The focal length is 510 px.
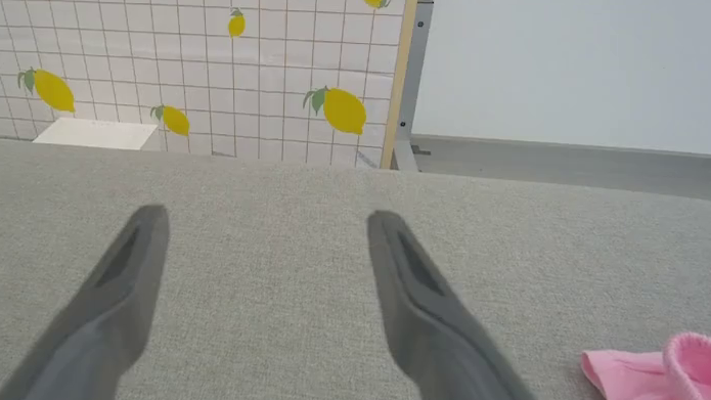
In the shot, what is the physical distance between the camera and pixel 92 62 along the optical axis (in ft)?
2.60

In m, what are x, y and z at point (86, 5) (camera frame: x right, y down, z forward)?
(-0.434, -0.318, 0.737)

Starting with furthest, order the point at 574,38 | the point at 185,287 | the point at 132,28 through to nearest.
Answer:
the point at 574,38, the point at 132,28, the point at 185,287

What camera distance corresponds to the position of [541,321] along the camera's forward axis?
323 millimetres

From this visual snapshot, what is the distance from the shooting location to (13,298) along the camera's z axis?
25.9cm

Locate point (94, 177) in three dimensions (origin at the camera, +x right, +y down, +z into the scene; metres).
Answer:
(-0.206, -0.017, 0.368)

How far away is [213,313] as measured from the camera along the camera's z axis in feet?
0.94

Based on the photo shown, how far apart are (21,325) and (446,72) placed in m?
0.86

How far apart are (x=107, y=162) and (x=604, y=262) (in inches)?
14.75

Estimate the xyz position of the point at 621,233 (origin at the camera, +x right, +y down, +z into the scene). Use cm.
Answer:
(18.7, 2.3, 40.9)

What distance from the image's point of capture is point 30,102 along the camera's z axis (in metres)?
0.83

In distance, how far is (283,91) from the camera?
825 millimetres

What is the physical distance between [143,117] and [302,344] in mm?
706

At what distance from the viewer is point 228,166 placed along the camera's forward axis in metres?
0.41

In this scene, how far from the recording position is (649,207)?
44.7 cm

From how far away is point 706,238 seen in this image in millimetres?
416

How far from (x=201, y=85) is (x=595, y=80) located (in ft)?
2.30

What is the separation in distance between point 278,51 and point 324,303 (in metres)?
0.57

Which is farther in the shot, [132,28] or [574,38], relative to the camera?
[574,38]

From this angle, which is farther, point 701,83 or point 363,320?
point 701,83

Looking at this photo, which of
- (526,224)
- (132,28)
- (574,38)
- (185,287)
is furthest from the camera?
(574,38)

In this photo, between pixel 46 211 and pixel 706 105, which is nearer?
pixel 46 211

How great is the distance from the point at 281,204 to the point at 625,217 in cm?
26.1
